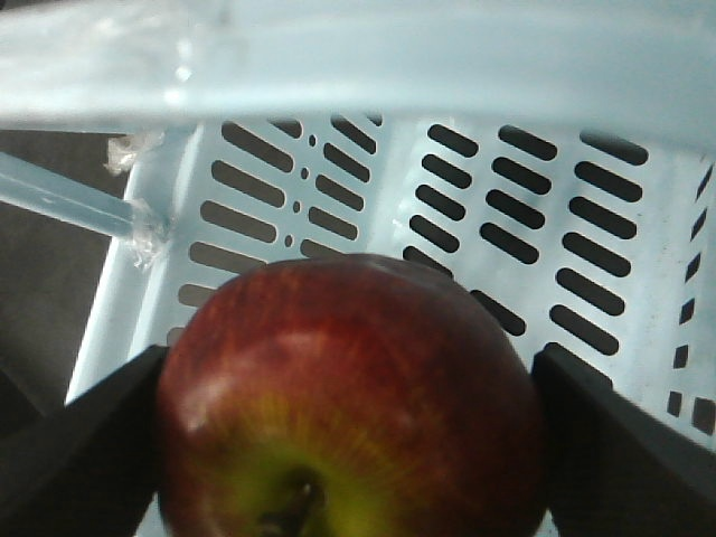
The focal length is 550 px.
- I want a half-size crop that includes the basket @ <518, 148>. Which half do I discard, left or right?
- left
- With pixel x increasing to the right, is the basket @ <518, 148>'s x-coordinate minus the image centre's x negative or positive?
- positive
